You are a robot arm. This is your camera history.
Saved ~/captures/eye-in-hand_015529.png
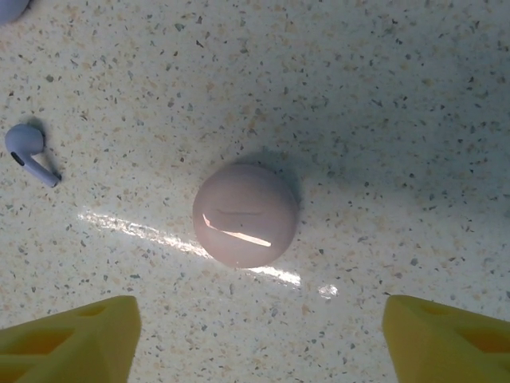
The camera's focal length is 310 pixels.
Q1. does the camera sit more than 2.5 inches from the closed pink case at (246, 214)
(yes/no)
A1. Yes.

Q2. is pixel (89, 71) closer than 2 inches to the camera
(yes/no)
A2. No.

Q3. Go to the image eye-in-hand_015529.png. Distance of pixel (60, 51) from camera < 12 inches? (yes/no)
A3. Yes.

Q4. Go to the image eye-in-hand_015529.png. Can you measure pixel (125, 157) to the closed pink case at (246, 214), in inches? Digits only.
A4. 2.8

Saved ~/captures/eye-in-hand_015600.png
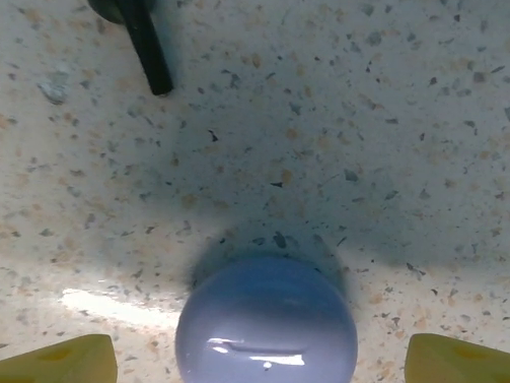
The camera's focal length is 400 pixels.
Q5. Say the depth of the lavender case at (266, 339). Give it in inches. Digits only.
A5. 3.8

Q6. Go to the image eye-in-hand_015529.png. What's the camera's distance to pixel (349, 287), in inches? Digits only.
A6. 6.4

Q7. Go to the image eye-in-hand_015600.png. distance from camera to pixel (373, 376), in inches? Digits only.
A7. 4.8

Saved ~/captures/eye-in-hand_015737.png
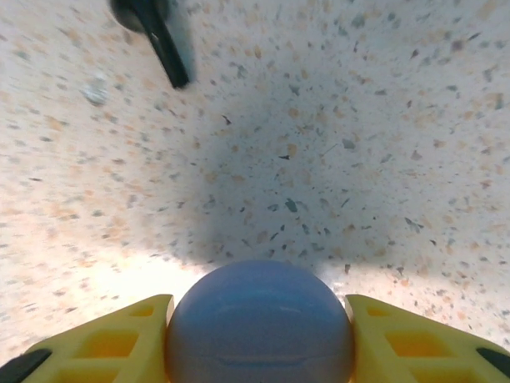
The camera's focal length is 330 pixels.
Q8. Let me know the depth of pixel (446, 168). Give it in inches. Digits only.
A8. 4.0

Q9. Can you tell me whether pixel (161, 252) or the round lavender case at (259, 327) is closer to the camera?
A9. round lavender case at (259, 327)

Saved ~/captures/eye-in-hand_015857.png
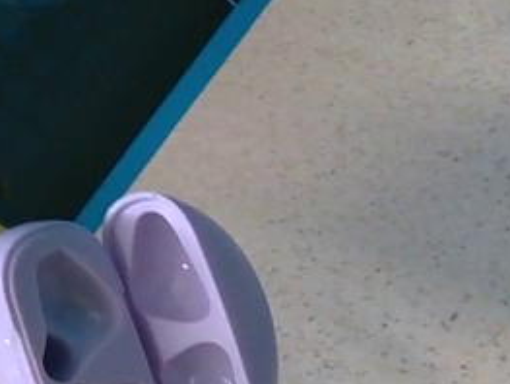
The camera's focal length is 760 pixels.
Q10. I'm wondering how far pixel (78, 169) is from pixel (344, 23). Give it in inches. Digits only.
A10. 12.0

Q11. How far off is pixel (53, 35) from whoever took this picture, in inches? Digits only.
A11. 28.3

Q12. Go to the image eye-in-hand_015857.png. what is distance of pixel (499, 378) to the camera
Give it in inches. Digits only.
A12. 13.4

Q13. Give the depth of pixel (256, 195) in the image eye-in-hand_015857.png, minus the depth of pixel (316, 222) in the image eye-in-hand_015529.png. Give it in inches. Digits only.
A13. 15.9

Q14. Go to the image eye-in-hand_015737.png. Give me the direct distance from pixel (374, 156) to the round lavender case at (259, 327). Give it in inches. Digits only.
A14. 2.5

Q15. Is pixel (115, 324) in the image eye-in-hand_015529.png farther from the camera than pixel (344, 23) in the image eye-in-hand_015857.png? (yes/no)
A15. No.

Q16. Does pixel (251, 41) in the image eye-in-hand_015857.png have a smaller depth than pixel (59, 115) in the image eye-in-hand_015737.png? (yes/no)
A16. No.

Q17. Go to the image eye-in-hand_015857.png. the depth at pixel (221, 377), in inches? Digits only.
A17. 4.7

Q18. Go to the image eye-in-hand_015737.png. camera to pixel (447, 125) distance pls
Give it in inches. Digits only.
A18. 3.9

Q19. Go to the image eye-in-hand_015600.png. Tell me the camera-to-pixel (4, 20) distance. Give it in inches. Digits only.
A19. 4.0

